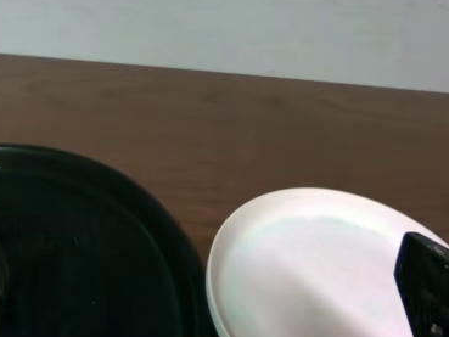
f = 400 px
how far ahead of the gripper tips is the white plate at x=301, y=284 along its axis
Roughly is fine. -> Around 6 inches
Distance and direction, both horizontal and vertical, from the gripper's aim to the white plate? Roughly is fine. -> Right: 3 inches, down: 6 inches
